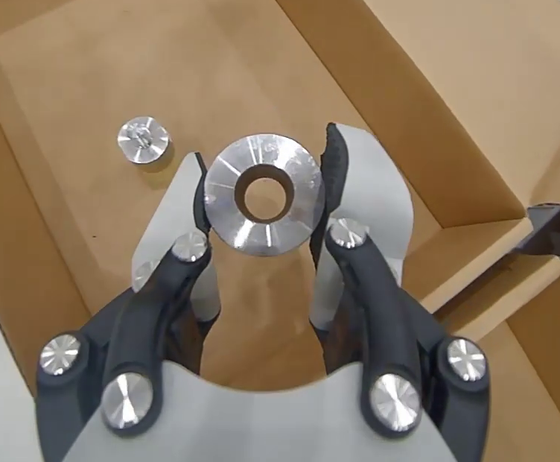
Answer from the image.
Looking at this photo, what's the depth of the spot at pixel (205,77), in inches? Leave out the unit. 8.7
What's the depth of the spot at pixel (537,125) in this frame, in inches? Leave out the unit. 7.4
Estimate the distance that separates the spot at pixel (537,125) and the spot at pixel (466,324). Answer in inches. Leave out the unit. 4.7
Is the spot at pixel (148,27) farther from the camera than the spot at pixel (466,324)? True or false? true
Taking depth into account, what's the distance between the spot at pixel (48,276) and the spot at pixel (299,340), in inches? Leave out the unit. 5.4
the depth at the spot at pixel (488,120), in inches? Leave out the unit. 6.7
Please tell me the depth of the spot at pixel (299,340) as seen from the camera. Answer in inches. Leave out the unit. 8.3
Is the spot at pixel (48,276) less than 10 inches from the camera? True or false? true
